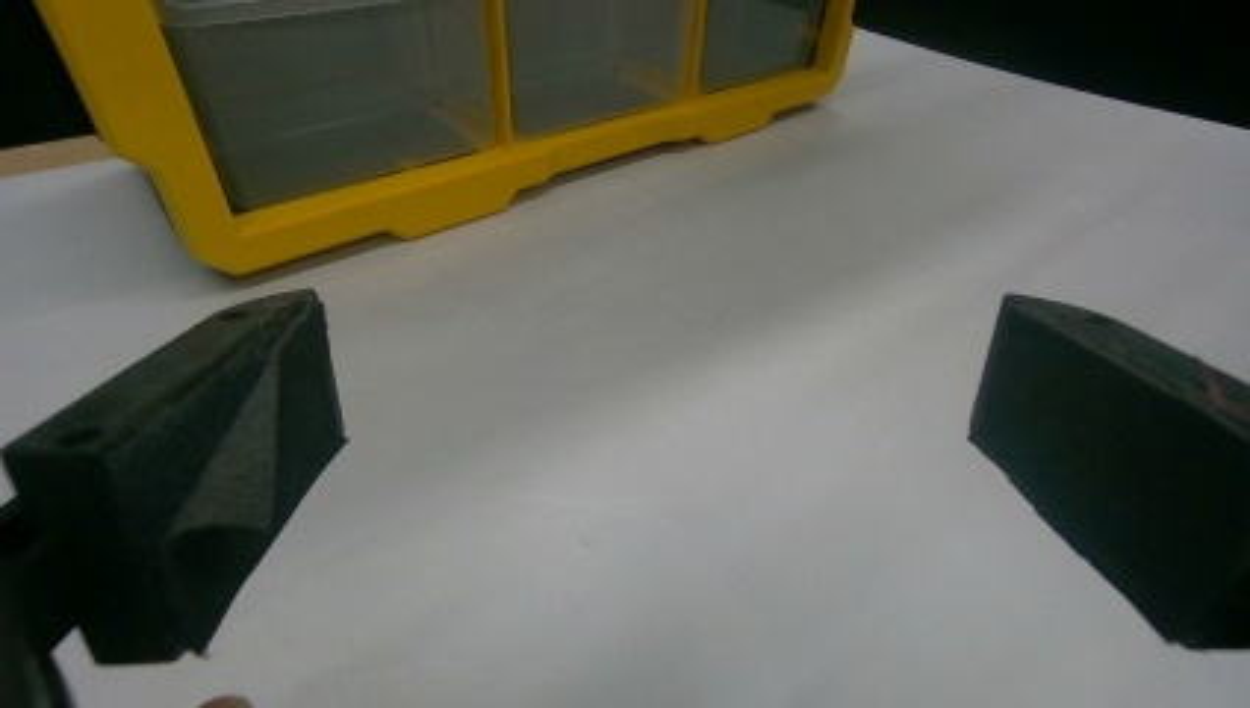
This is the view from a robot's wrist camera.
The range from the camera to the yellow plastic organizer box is 23.1 centimetres.
